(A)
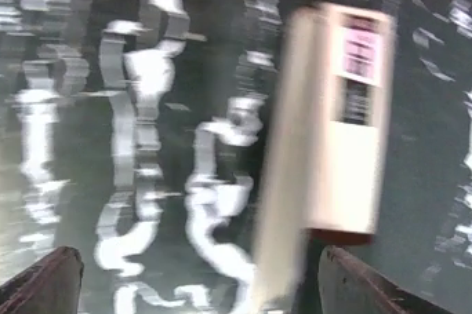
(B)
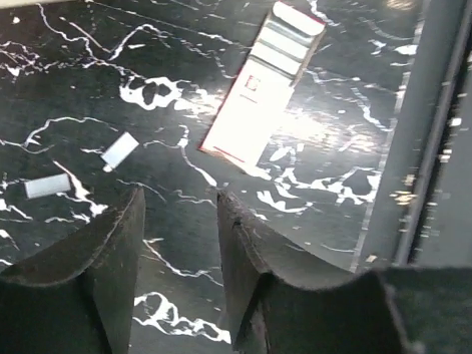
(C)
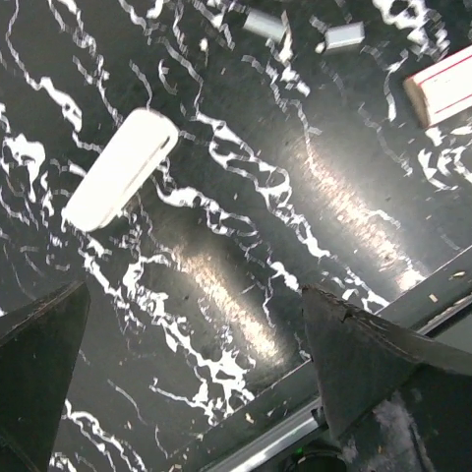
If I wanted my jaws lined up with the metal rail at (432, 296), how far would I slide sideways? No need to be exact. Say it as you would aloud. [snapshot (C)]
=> Right eight inches
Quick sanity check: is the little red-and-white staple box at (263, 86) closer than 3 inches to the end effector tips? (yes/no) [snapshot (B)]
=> No
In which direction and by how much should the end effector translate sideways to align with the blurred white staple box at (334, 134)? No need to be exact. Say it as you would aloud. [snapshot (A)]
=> Right two inches
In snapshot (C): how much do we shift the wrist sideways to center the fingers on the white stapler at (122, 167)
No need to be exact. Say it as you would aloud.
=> Left two inches
